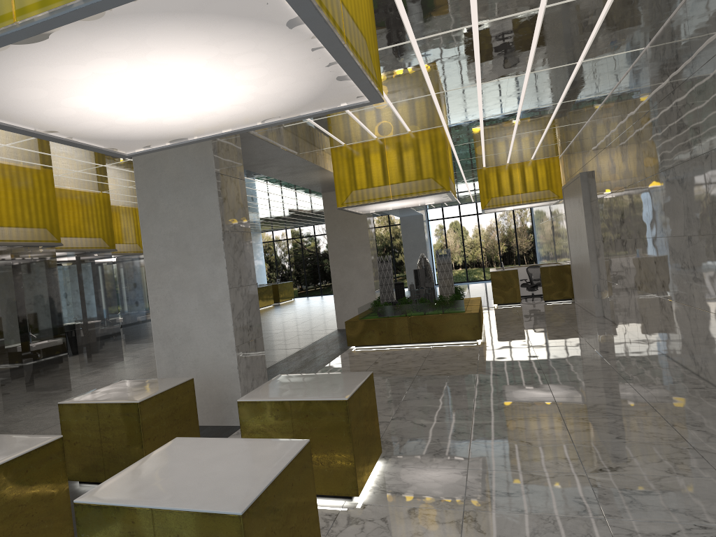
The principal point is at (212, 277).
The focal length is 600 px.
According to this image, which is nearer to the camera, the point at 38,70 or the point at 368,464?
the point at 38,70

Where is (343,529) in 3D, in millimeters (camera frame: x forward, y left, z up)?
(5836, -1269, -2465)

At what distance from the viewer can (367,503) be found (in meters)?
6.39

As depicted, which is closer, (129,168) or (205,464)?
(205,464)

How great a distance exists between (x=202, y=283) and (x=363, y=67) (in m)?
5.94

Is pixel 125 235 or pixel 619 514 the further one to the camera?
pixel 125 235

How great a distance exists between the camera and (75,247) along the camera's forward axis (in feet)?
62.2

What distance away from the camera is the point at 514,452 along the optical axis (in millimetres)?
7470

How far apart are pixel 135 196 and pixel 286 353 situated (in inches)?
335

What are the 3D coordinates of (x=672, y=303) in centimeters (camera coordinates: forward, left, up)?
(1118, -861, -48)

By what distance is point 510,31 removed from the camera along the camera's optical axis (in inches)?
367

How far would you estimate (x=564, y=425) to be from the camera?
27.2 ft

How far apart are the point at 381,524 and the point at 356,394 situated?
143 cm

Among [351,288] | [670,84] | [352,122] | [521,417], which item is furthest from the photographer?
[351,288]

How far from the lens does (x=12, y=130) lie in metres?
5.44

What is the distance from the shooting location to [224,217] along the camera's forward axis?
33.9ft

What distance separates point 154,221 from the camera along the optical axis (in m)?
10.8

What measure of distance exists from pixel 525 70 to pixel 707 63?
3.56 m

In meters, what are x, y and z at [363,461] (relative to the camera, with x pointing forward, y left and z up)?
(6.73, -1.69, -2.08)

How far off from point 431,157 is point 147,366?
1035 centimetres

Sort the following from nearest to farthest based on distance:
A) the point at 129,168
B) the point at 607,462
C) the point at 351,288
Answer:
the point at 607,462
the point at 129,168
the point at 351,288

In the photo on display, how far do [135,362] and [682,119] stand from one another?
15.6 metres

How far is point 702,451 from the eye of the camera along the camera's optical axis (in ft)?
22.3
